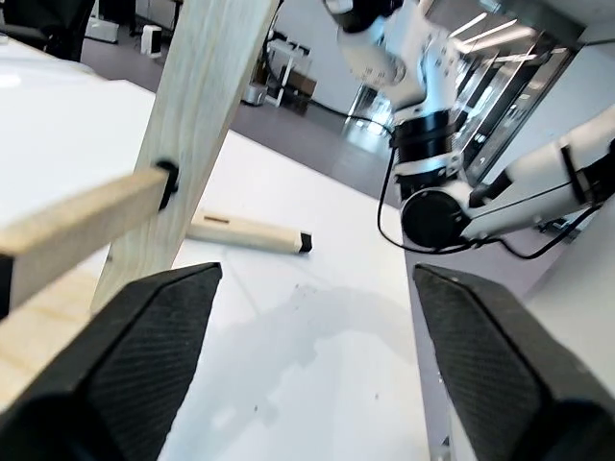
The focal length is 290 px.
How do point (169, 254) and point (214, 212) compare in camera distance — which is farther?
point (214, 212)

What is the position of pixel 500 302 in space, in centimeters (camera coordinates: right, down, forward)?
(4.1, 1.1, 6.4)

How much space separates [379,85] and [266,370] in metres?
0.292

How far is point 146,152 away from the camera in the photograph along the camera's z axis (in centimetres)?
15.1

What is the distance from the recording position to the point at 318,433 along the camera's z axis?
226 millimetres

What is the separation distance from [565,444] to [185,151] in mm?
170

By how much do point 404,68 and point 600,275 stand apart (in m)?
0.237

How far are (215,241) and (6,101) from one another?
393mm

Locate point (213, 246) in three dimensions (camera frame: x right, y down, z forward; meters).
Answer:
(-0.117, -0.005, 0.341)

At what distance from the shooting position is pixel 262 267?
0.346 m

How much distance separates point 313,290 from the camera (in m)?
0.350

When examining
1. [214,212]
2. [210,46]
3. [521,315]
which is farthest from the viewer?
[214,212]

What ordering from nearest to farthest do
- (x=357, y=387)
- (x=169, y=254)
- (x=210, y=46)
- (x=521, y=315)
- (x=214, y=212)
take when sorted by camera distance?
1. (x=521, y=315)
2. (x=210, y=46)
3. (x=169, y=254)
4. (x=357, y=387)
5. (x=214, y=212)

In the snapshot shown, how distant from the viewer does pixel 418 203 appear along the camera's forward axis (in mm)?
329

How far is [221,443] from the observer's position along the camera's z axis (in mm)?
197

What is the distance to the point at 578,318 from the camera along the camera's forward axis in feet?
0.714

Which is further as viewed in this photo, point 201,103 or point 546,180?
point 546,180

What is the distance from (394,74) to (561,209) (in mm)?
207

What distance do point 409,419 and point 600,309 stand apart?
0.172 m

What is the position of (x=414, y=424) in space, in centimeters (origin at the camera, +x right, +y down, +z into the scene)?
(9.1, 15.6, 26.3)

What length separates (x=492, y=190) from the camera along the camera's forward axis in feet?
1.031

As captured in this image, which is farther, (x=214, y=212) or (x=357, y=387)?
(x=214, y=212)

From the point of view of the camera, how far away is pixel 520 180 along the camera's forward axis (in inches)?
11.55
